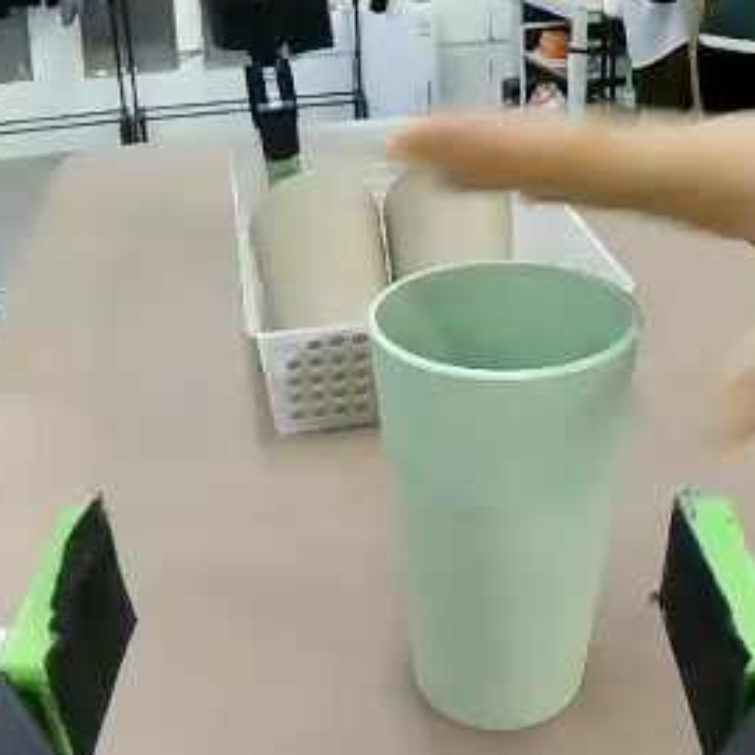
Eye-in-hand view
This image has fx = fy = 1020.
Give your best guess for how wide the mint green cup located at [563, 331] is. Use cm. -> In reality, the mint green cup located at [563, 331] is 6.8 cm wide.
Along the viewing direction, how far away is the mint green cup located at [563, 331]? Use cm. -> In camera coordinates, the mint green cup located at [563, 331] has a depth of 35.2 cm.
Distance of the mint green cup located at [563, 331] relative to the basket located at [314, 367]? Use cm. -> The estimated distance from the mint green cup located at [563, 331] to the basket located at [314, 367] is 20.2 cm.
